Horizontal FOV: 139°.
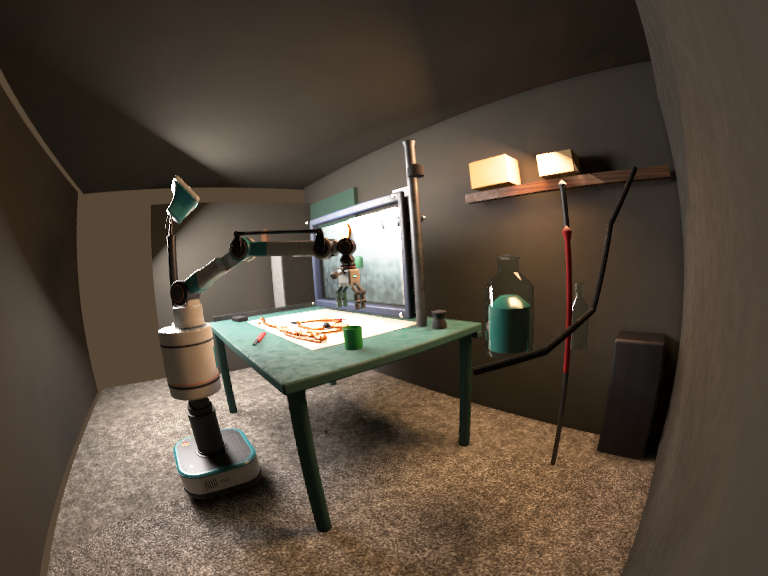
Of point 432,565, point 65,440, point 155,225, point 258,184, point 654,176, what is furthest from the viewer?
point 258,184

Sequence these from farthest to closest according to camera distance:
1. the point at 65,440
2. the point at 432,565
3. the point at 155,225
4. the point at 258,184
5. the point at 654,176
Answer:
the point at 258,184 > the point at 155,225 > the point at 65,440 > the point at 654,176 > the point at 432,565

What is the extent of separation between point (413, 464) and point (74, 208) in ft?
13.01

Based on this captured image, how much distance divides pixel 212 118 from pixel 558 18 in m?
2.15

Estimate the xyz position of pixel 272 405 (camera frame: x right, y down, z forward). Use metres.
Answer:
(-0.962, 1.014, 2.481)

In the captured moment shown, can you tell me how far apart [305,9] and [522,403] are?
259.7 centimetres

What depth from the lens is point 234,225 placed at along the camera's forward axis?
337.9 centimetres

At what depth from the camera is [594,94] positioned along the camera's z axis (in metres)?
1.33

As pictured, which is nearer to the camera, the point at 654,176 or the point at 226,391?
the point at 654,176

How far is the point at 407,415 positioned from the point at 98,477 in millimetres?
2262

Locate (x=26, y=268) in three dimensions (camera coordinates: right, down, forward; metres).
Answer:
(-2.332, -0.127, 1.091)

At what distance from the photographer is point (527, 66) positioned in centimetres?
137.6

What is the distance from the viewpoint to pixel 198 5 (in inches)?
28.77

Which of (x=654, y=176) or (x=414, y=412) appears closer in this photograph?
(x=654, y=176)

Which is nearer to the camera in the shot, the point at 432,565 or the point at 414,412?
the point at 432,565

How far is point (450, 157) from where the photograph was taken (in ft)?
7.37

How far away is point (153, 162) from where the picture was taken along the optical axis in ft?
7.18

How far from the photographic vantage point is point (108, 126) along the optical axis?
1353mm

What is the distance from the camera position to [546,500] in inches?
44.26

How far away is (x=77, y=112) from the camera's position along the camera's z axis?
104.3 cm

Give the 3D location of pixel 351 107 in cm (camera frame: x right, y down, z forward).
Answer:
(-22.6, -125.4, 194.1)

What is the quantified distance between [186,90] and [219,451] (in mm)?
2040

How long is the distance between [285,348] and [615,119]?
2183 mm
